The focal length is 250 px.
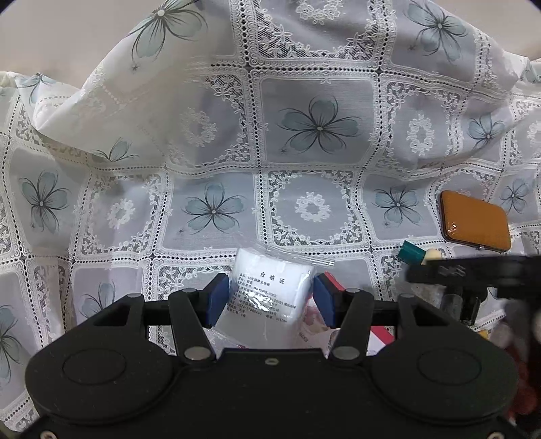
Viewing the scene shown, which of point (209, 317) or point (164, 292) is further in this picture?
point (164, 292)

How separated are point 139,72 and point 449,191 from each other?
1.294 feet

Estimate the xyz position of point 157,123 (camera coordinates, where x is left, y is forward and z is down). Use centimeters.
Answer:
(11.0, 21.2, -9.3)

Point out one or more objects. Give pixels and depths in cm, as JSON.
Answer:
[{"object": "sponge", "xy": [418, 253], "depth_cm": 24.0}]

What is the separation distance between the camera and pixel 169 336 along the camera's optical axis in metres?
0.206

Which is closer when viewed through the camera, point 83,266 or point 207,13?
point 207,13

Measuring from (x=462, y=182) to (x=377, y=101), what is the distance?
0.683 feet

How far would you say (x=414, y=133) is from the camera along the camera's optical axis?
0.224m

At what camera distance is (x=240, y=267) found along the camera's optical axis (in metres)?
0.140

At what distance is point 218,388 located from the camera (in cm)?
4.7

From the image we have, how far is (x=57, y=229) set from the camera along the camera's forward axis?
0.690ft

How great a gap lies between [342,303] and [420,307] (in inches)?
1.29

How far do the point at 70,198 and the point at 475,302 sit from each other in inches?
19.21

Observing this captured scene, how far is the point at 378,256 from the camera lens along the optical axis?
10.59 inches

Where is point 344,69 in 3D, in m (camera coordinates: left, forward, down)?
(-0.059, 0.175, -0.124)

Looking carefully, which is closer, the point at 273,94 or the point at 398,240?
the point at 273,94

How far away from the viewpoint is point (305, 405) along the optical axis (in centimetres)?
4.2

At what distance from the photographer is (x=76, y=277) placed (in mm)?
222
